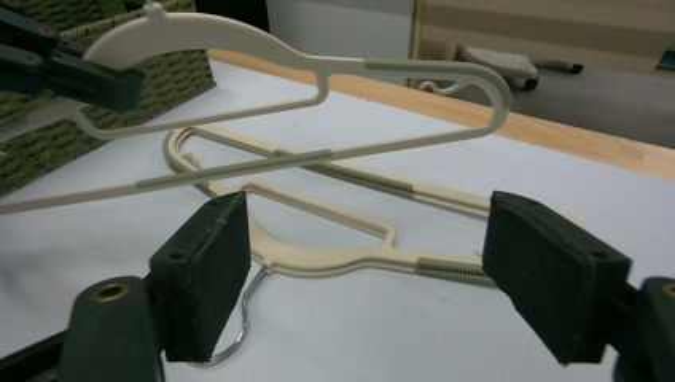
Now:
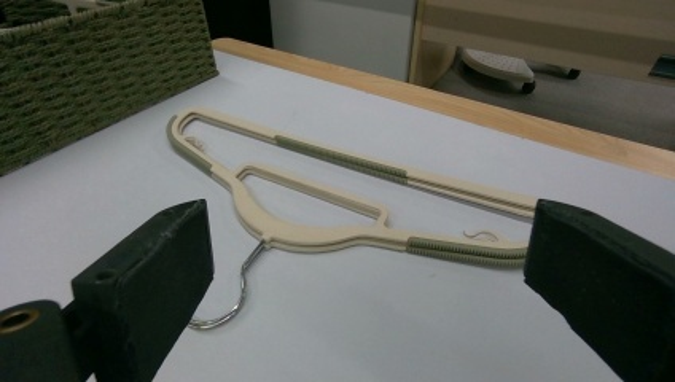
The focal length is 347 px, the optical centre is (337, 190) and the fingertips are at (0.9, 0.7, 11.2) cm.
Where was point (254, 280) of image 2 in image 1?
[256, 309]
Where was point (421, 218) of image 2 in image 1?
[430, 237]
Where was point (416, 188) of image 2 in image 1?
[423, 202]
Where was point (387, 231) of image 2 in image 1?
[395, 252]
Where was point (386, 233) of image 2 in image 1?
[394, 254]
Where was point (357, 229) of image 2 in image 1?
[363, 251]
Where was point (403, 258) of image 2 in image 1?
[413, 281]
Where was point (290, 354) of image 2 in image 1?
out of view
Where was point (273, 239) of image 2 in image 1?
[275, 263]
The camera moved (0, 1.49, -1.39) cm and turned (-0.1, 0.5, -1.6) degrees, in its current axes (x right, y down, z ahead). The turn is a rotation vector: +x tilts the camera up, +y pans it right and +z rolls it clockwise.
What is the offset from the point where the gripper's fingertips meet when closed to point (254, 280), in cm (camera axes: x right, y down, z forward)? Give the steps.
Same point in image 1: (256, 309)
Lens distortion: small
With the camera's turn undone = (256, 309) rotated by (0.1, -0.5, 1.6) degrees = (250, 306)
Shift in y = 306 - 280 = 26 px
Pixels from centre = 306 - 190 = 116 px
Depth = (focal length × move down - pixels from centre × move ahead) / shift = (347 × 1.49 - 116 × (-1.39)) / 26 = (517.03 - (-161.24)) / 26 = 678.27 / 26 = 26.1 cm
Right of the camera = (x - centre x) × depth / focal length = (254 - 337) × 26.1 / 347 = -6.2 cm
Down from the camera = (y - centre y) × depth / focal length = (280 - 190) × 26.1 / 347 = 6.8 cm
From the fingertips = (right, down, depth) - fingertips = (-6.2, 6.8, 26.1) - (0.9, 0.7, 11.2) = (-7.1, 6.1, 14.9) cm
Between the fingers? no
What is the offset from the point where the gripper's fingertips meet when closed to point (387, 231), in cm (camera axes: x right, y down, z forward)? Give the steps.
Same point in image 1: (395, 252)
Lens distortion: small
With the camera's turn undone = (395, 252) rotated by (0.1, -0.5, 1.6) degrees = (390, 253)
Shift in y = 253 - 231 = 22 px
Pixels from centre = 253 - 190 = 63 px
Depth = (focal length × move down - pixels from centre × move ahead) / shift = (347 × 1.49 - 63 × (-1.39)) / 22 = (517.03 - (-87.57)) / 22 = 604.6 / 22 = 27.5 cm
Right of the camera = (x - centre x) × depth / focal length = (387 - 337) × 27.5 / 347 = 4.0 cm
Down from the camera = (y - centre y) × depth / focal length = (231 - 190) × 27.5 / 347 = 3.2 cm
From the fingertips = (right, down, depth) - fingertips = (4.0, 3.2, 27.5) - (0.9, 0.7, 11.2) = (3.1, 2.5, 16.3) cm
Between the fingers? no
